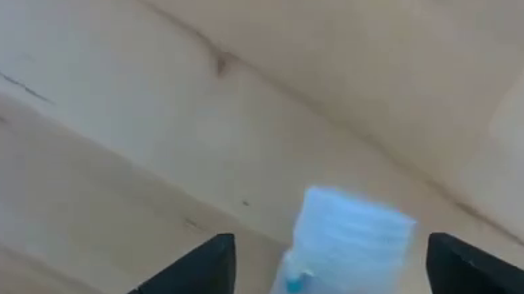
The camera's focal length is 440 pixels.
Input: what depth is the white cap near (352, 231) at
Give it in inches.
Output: 5.5 inches
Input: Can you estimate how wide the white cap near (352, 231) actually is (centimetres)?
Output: 3.7 centimetres
